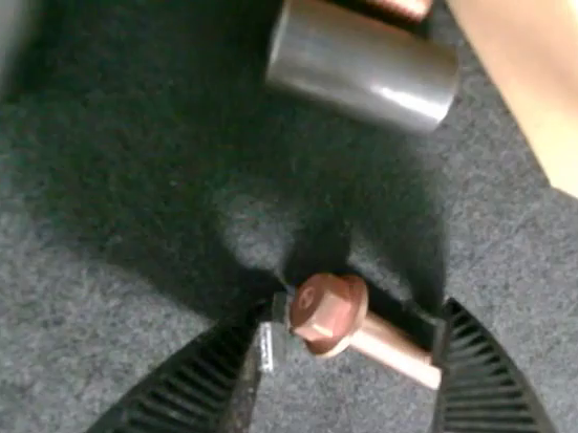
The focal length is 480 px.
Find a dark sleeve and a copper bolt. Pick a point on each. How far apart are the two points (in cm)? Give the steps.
Dark sleeve: pixel (360, 65), depth: about 8.5 cm
Copper bolt: pixel (342, 320), depth: about 10.1 cm
Gap in the image plane: about 4.8 cm
Depth gap = 10.1 - 8.5 = 1.6 cm
Total distance = sqrt(gap in the image plane^2 + depth gap^2) = sqrt(4.8^2 + 1.6^2) = 5.1 cm
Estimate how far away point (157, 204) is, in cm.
9.9
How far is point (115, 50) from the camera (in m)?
0.088
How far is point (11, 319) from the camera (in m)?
0.105
